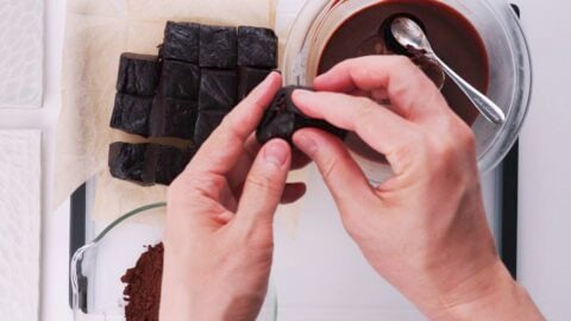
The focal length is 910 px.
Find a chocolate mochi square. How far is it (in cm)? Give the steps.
Location: (288, 119)
Endpoints: (262, 118), (345, 132)
Size in pixels = sqrt((345 - 262)^2 + (132 - 118)^2) = 84 px
Real size: about 5.6 cm
Distance = focal length * real size / size in pixels = 910 * 5.6 / 84 = 60.7 cm
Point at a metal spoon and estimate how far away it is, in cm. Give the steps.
Location: (424, 45)
Endpoints: (394, 20), (503, 123)
Size in pixels = sqrt((503 - 394)^2 + (123 - 20)^2) = 150 px
Real size: about 11.0 cm
Distance = focal length * real size / size in pixels = 910 * 11.0 / 150 = 66.7 cm
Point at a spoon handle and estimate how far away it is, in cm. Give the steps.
Location: (475, 95)
Endpoints: (431, 55), (503, 123)
Size in pixels = sqrt((503 - 431)^2 + (123 - 55)^2) = 99 px
Real size: about 7.1 cm
Distance = focal length * real size / size in pixels = 910 * 7.1 / 99 = 65.3 cm
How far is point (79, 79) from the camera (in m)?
0.750
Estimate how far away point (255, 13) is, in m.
0.744
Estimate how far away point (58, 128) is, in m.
0.754
